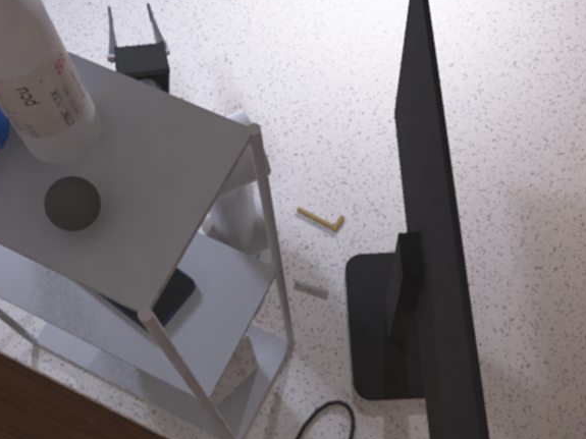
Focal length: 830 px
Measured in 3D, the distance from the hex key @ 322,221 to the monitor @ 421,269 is 0.35 m.
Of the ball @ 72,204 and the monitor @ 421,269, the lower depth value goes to the ball.
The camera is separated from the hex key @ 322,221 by 1.27 m.
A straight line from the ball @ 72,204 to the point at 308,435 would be 0.68 m long.
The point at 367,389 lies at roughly 1.16 m from the camera.
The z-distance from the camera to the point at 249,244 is 1.14 m.
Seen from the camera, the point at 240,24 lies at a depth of 1.44 m.
